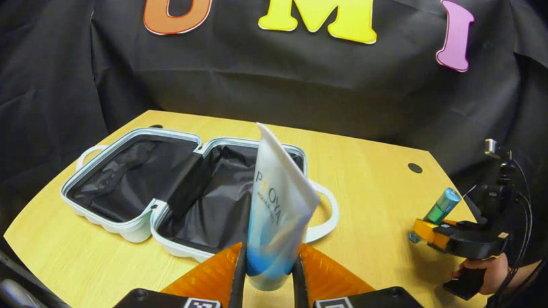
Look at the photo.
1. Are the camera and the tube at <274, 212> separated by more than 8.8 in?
no
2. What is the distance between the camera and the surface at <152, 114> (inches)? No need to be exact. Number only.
27
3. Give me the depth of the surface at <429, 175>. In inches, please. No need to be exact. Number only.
20
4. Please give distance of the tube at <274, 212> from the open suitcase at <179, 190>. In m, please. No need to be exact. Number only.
0.27
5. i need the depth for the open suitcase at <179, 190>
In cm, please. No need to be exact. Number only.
32
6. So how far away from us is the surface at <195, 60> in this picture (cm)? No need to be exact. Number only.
58
